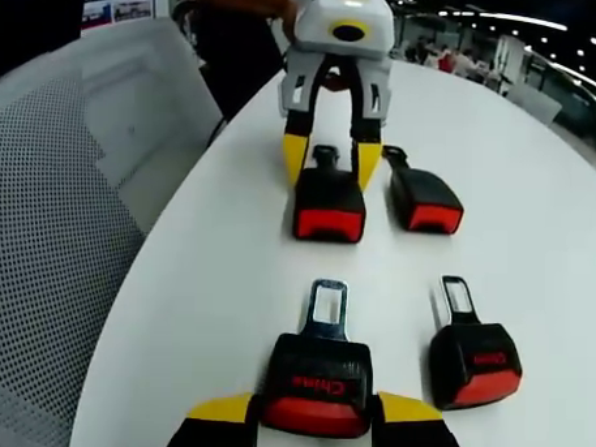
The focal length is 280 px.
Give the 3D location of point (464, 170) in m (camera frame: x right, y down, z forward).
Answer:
(0.221, -0.078, 0.317)

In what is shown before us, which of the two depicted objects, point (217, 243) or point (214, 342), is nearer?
point (214, 342)

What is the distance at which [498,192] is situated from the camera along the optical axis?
288mm

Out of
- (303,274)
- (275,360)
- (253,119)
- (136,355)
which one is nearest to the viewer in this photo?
(275,360)

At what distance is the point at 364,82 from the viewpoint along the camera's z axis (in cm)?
22.0

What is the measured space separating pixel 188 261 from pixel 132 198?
0.195 m

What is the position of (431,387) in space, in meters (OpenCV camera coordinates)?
(0.076, 0.090, 0.122)

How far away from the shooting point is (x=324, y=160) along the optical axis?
0.946 feet

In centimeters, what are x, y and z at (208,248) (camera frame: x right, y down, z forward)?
(-6.7, 1.7, 19.7)

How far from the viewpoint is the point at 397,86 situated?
26.19 inches

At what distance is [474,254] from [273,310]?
0.174 m

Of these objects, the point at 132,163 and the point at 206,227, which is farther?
the point at 132,163

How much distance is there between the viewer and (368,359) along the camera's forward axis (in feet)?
0.358

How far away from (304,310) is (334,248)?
0.058 m

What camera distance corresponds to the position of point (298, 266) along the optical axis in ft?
0.612

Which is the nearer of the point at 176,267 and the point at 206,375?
the point at 206,375

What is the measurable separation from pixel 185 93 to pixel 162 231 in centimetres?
22.4

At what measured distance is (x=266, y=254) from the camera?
19.4 cm

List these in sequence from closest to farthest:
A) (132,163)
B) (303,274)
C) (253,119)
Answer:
(303,274) → (132,163) → (253,119)

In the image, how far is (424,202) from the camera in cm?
19.8

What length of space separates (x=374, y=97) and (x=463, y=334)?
201 mm

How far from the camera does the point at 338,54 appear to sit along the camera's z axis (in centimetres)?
21.2
